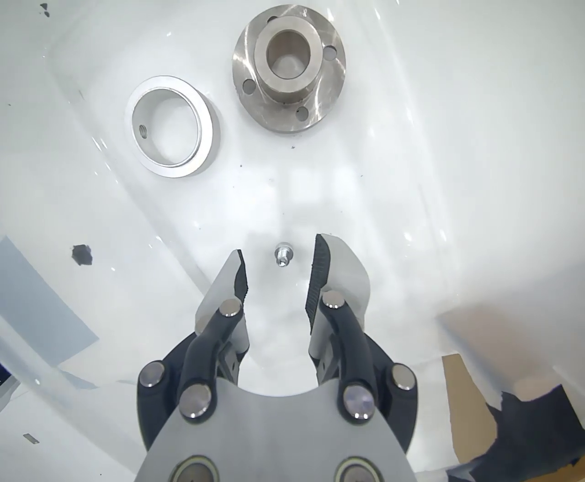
Q: How far from the camera would you say the spot at pixel 261,171 is? Answer in meters. Roughly is fine. Reply in plain English.
A: Close to 0.15 m.
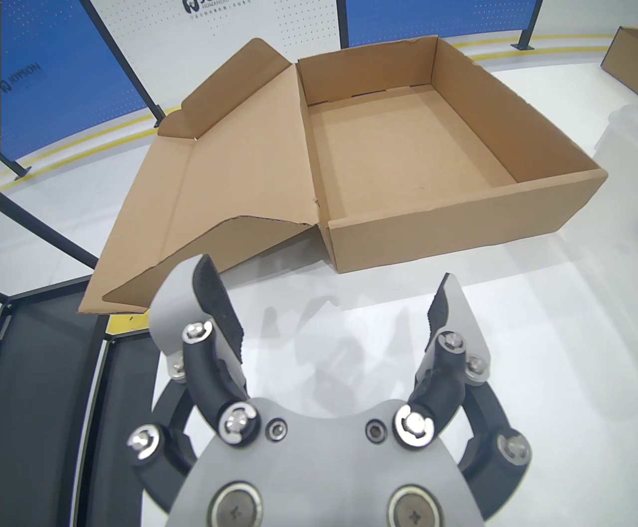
Q: How far from the camera would you say the spot at pixel 279,346 is? Answer in meters. Roughly is fine. Reply in plain English.
A: Close to 0.19 m.
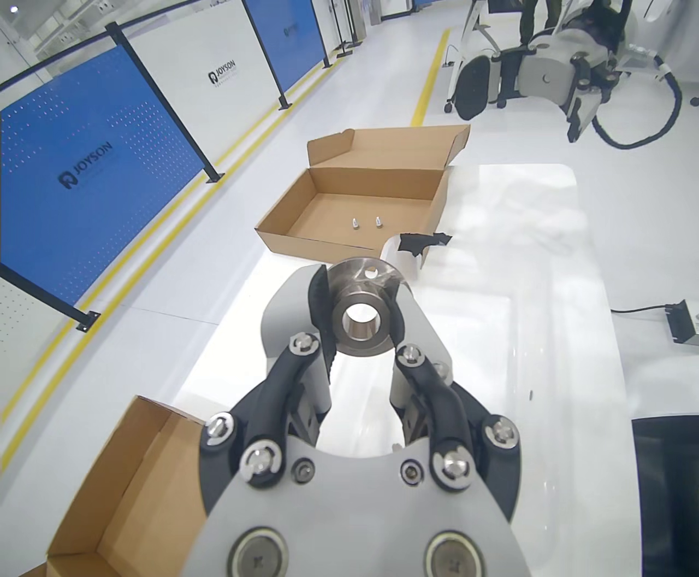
Q: How far from the camera would you say the spot at pixel 181,242 is? Answer in meters. Roughly is fine. Reply in plain English.
A: Close to 1.90 m.
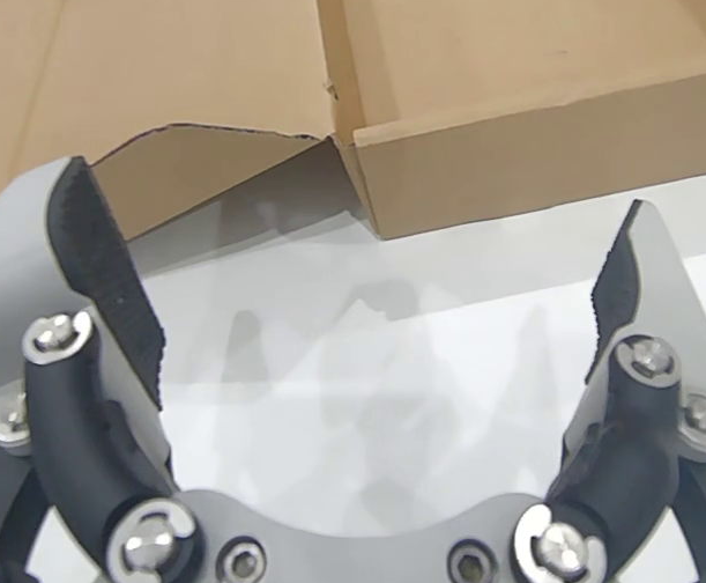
Q: How far from the camera would you say the spot at pixel 697,344 is? Answer in meters. Roughly is fine. Reply in plain English.
A: Close to 0.09 m.
